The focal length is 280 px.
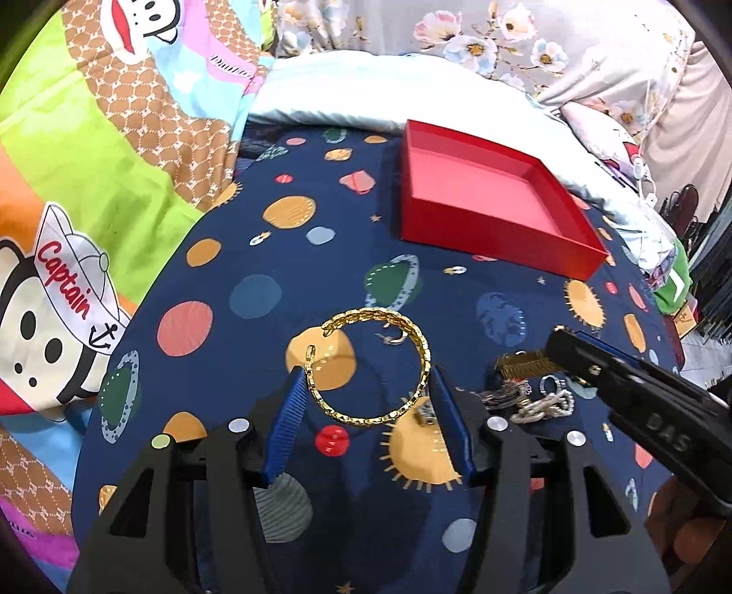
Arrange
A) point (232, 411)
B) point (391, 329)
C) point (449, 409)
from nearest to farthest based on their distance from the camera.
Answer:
point (449, 409)
point (232, 411)
point (391, 329)

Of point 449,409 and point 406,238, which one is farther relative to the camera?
point 406,238

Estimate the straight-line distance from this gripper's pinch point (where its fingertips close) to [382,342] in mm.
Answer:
68

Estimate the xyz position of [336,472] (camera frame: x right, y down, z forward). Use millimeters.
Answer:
(-17, 103, 141)

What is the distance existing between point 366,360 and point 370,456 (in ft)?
0.212

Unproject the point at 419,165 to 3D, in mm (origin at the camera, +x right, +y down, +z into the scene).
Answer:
(75, -186, 361)

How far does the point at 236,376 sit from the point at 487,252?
243mm

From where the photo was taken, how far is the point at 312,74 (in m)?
0.551

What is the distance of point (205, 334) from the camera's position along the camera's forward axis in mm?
179

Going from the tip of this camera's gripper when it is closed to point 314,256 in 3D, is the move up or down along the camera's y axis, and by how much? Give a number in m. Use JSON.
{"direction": "up", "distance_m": 0.070}

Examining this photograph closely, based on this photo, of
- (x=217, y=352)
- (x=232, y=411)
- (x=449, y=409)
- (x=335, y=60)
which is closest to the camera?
(x=449, y=409)

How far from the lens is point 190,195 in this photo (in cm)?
29.8

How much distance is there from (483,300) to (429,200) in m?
0.098

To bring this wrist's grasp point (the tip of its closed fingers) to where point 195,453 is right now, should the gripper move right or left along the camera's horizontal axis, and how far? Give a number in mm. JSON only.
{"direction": "left", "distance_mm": 51}

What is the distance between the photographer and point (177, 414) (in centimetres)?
14.2

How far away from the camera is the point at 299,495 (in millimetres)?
129

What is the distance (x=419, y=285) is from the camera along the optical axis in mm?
231

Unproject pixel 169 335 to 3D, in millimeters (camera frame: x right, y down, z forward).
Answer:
(-148, 29, 173)

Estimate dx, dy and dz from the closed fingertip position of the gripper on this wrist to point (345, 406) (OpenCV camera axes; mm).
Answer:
(-13, 33, 36)

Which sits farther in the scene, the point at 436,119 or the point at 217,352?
the point at 436,119

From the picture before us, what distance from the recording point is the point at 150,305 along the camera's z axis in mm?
184

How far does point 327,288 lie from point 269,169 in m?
0.208

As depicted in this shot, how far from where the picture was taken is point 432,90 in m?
0.592

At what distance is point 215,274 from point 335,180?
17.9 centimetres

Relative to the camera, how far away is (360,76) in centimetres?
58.5

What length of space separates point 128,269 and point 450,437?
32.0 cm

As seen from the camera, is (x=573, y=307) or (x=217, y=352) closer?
(x=217, y=352)
